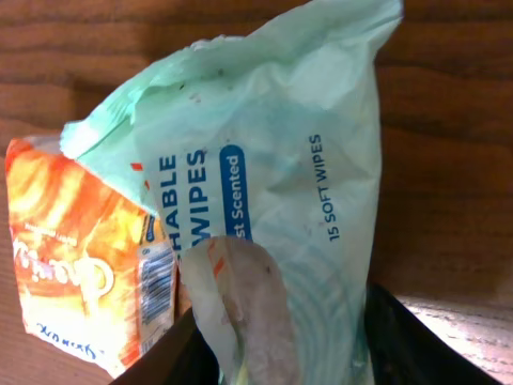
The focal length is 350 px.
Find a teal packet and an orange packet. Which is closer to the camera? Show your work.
Teal packet: pixel (230, 138), depth ≈ 7.1 cm
Orange packet: pixel (95, 265), depth ≈ 9.5 cm
Comparison: 7.1 < 9.5
Closer: teal packet
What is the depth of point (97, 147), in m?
0.08
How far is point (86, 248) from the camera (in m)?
0.09
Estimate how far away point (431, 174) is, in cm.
8.9
